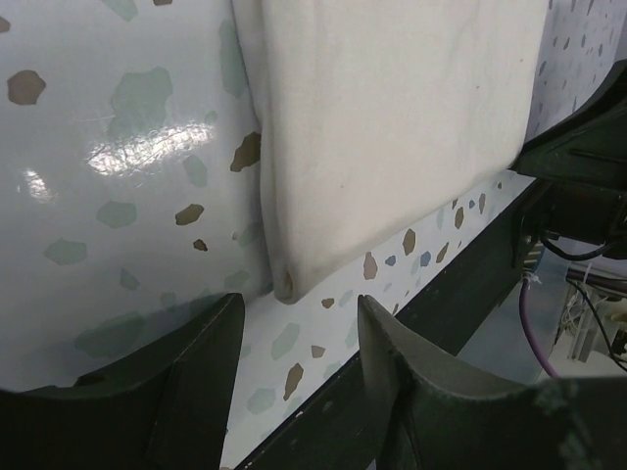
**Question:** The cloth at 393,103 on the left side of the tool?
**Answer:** No.

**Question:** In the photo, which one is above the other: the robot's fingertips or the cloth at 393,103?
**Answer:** The cloth at 393,103.

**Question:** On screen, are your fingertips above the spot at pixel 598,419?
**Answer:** Yes.

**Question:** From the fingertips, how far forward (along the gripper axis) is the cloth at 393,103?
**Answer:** Around 2.8 inches.

